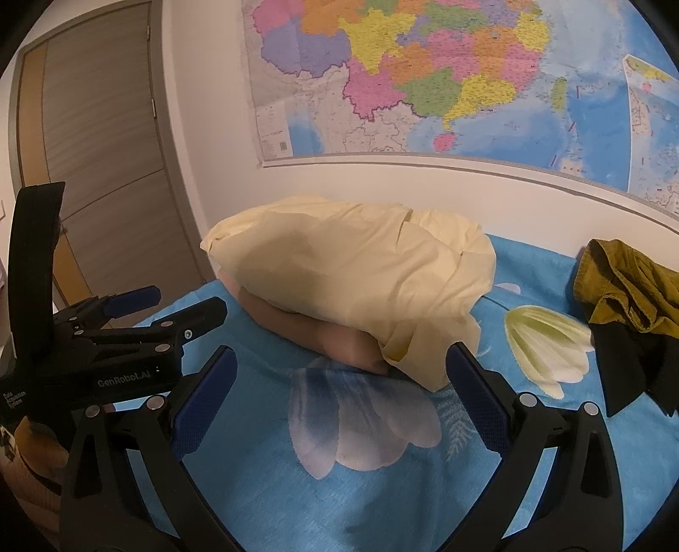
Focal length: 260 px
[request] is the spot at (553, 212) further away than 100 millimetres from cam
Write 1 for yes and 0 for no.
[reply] 1
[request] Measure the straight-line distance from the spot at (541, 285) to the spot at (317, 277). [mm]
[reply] 300 millimetres.
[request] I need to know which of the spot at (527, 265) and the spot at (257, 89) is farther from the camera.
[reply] The spot at (257, 89).
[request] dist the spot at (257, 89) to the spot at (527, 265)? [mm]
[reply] 685 millimetres.
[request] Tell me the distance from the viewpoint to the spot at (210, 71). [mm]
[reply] 605 millimetres.
